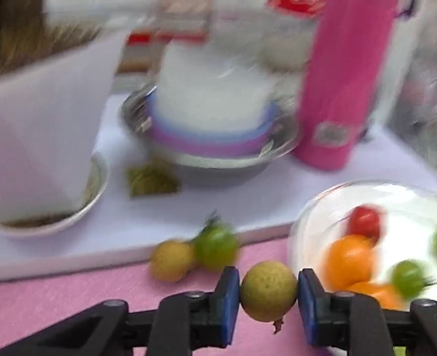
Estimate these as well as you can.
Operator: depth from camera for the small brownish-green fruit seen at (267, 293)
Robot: 12.3 centimeters
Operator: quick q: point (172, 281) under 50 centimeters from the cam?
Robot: yes
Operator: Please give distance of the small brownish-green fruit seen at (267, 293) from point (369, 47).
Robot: 23.0 centimeters
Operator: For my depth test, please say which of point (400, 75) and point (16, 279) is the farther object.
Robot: point (400, 75)
